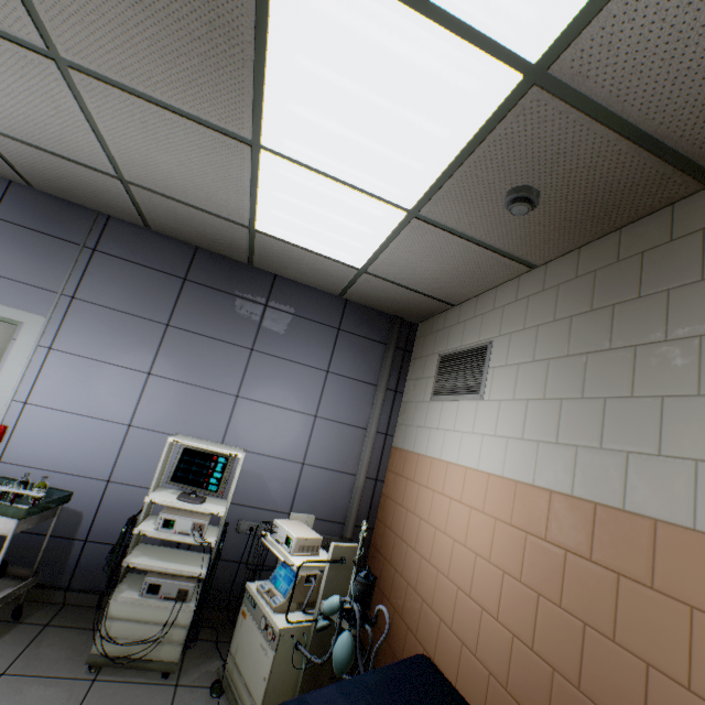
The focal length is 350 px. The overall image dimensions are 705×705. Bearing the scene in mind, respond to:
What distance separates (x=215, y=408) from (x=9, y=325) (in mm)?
4844

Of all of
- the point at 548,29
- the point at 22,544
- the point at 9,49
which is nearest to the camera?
the point at 548,29

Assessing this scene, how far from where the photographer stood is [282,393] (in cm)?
361

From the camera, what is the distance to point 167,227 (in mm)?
3322

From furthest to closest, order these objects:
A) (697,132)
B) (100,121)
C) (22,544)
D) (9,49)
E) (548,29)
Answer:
(22,544), (100,121), (9,49), (697,132), (548,29)

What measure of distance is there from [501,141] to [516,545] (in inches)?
81.9

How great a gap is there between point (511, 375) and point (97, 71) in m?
2.91

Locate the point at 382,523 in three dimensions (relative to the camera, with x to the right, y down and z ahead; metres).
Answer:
(0.30, 1.72, 3.54)

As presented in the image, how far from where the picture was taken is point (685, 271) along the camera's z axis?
1.56m

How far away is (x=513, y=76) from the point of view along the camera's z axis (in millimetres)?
1320

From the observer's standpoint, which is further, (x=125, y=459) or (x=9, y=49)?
(x=125, y=459)

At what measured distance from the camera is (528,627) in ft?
5.76

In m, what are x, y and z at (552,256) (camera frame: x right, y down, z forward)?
(1.30, -0.63, 2.30)

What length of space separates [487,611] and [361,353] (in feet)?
8.22

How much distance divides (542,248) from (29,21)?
2882 mm

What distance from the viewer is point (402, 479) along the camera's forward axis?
3.42 metres

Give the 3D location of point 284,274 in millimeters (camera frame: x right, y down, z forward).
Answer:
(-717, -822, 3730)

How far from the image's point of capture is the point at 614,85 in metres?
1.27

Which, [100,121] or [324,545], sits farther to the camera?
[324,545]

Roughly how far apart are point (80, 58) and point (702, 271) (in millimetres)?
3029

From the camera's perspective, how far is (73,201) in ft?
10.8

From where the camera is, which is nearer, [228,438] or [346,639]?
[346,639]

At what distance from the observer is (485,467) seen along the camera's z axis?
239 cm
